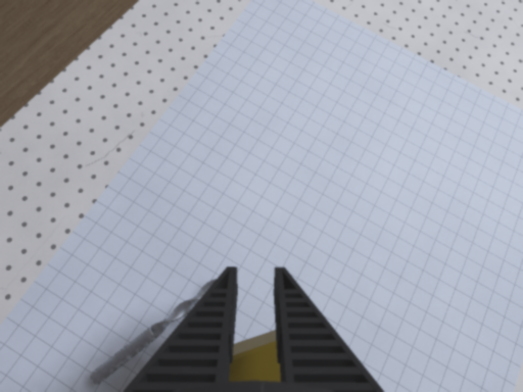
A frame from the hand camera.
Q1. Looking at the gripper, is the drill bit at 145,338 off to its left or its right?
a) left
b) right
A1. a

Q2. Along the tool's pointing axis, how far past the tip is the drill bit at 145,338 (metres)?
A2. 0.014m.

